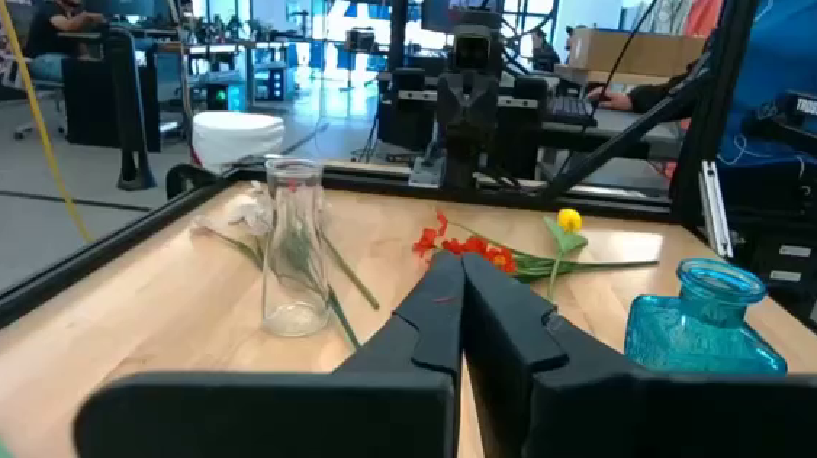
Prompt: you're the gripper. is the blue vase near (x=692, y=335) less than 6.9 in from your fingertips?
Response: No

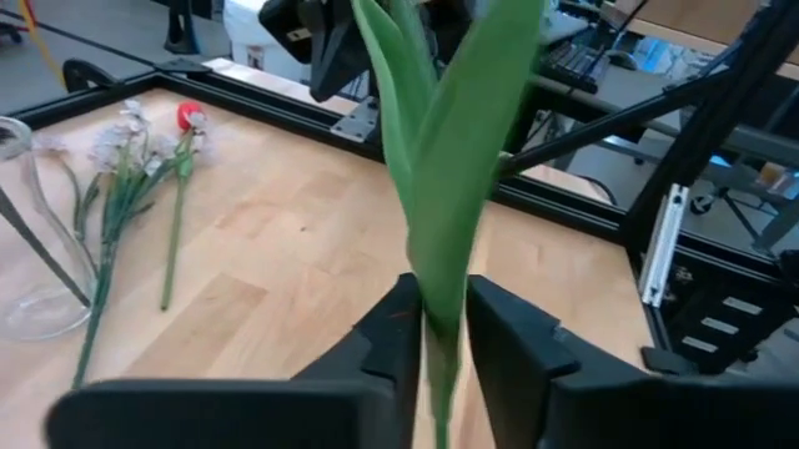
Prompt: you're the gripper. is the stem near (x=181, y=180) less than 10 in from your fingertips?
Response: No

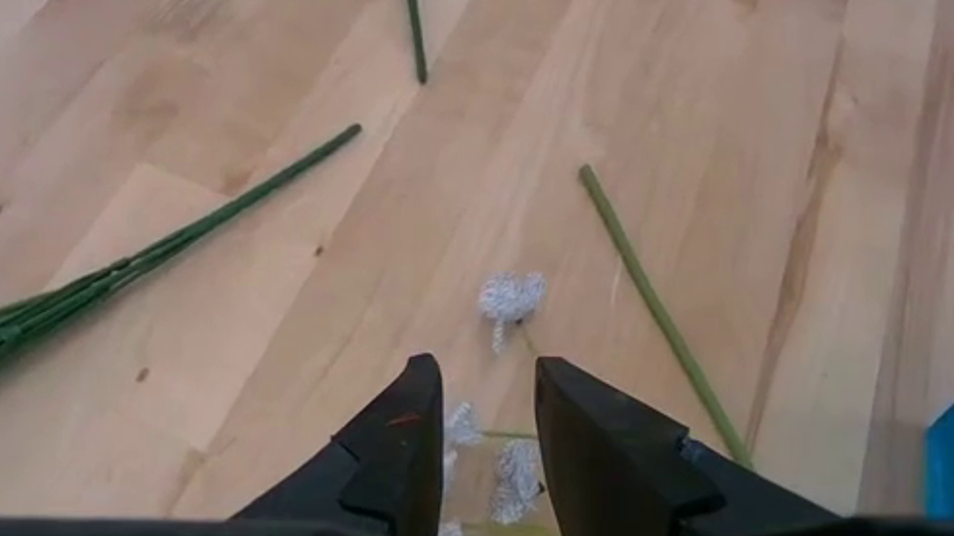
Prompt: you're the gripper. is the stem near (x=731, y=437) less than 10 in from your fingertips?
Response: Yes

